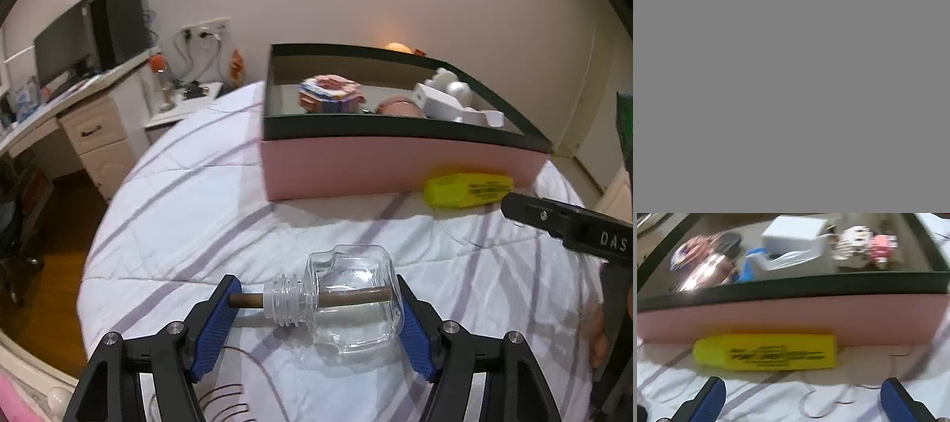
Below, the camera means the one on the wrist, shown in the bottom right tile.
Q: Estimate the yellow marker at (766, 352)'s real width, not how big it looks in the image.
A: 0.023 m
